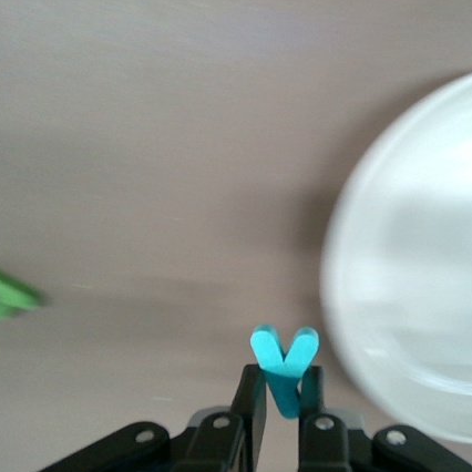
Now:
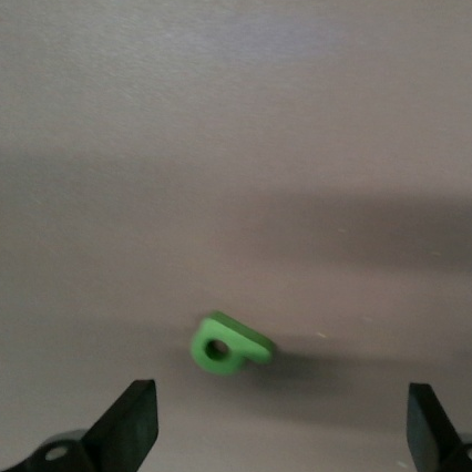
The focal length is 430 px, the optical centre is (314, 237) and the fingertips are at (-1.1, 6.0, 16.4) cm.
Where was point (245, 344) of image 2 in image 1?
[10, 293]
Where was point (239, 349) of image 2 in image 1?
[4, 298]
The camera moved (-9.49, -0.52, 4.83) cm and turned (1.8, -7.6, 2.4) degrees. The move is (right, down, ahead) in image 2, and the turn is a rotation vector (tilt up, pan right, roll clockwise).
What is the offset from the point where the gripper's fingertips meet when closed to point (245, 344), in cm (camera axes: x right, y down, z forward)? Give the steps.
Match in image 1: (10, 293)
Lens distortion: small
Corrected for the turn = (10, 293) rotated by (-1.8, 7.6, -2.4) degrees = (90, 313)
Disparity in x = 90 − 245 = -155 px
Pixels from centre = 90 − 314 = -224 px
Depth = (focal length × move right − pixels from centre × move ahead) ÷ disparity = (430 × (-9.49) − (-224) × 4.83) ÷ (-155) = (-4080.7 − (-1081.92)) ÷ (-155) = -2998.78 ÷ (-155) = 19.3 cm
Right of the camera = (x − centre x) × depth ÷ focal length = (245 − 314) × 19.3 ÷ 430 = -3.1 cm
Down from the camera = (y − centre y) × depth ÷ focal length = (344 − 237) × 19.3 ÷ 430 = 4.8 cm
From the fingertips = (right, down, depth) − fingertips = (-3.1, 4.8, 19.3) − (-1.1, 6.0, 16.4) = (-2.0, -1.2, 2.9) cm
Between the fingers? no
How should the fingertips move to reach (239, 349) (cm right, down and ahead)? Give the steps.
Match in image 1: (4, 298)
Lens distortion: small
Corrected for the turn = (4, 298) rotated by (-1.8, 7.6, -2.4) degrees = (85, 317)
Disparity in x = 85 − 239 = -154 px
Pixels from centre = 85 − 314 = -229 px
Depth = (focal length × move right − pixels from centre × move ahead) ÷ disparity = (430 × (-9.49) − (-229) × 4.83) ÷ (-154) = (-4080.7 − (-1106.07)) ÷ (-154) = -2974.63 ÷ (-154) = 19.3 cm
Right of the camera = (x − centre x) × depth ÷ focal length = (239 − 314) × 19.3 ÷ 430 = -3.4 cm
Down from the camera = (y − centre y) × depth ÷ focal length = (349 − 237) × 19.3 ÷ 430 = 5.0 cm
From the fingertips = (right, down, depth) − fingertips = (-3.4, 5.0, 19.3) − (-1.1, 6.0, 16.4) = (-2.3, -1.0, 2.9) cm
Between the fingers? no
